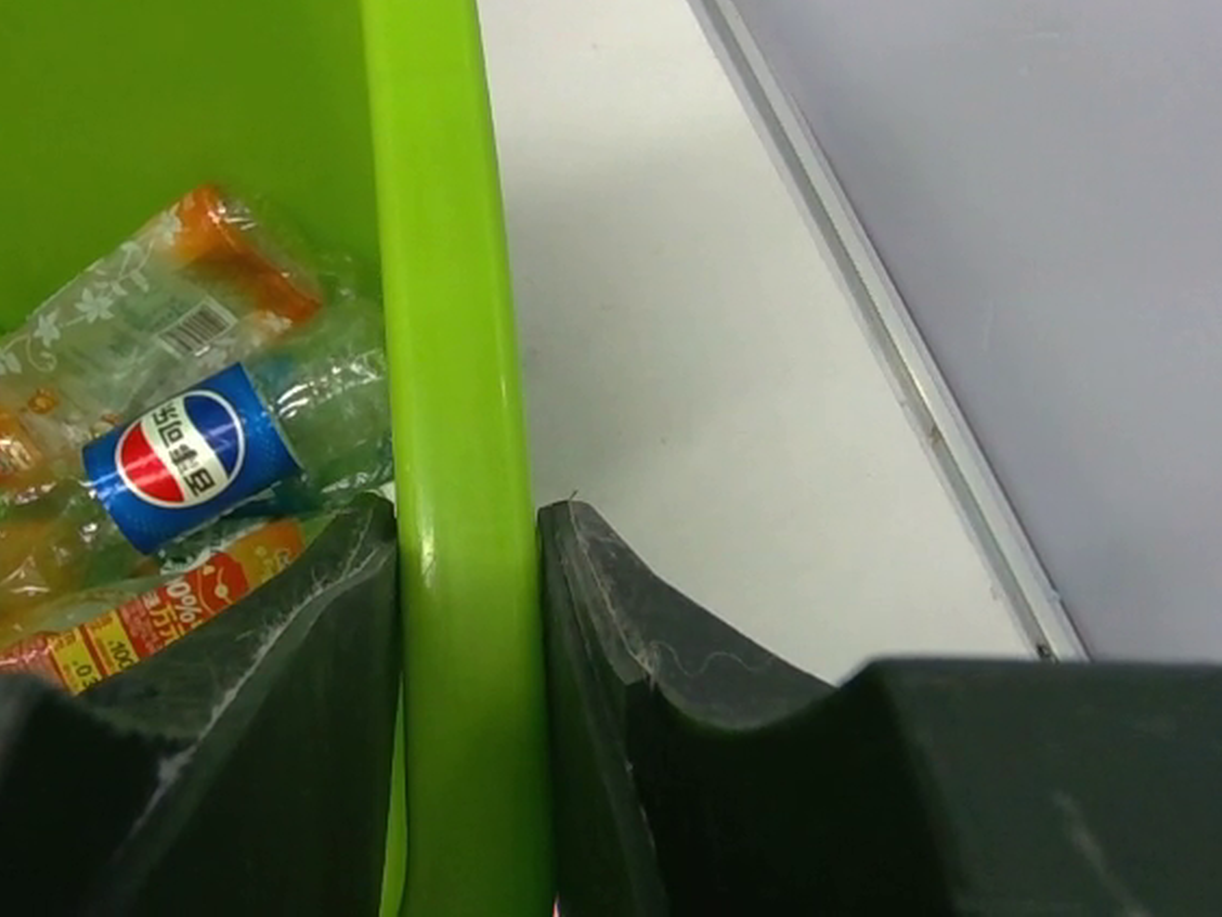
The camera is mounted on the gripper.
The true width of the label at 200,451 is 5.0 cm.
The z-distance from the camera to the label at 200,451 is 36.8 cm.
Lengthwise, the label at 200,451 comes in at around 7.5 cm.
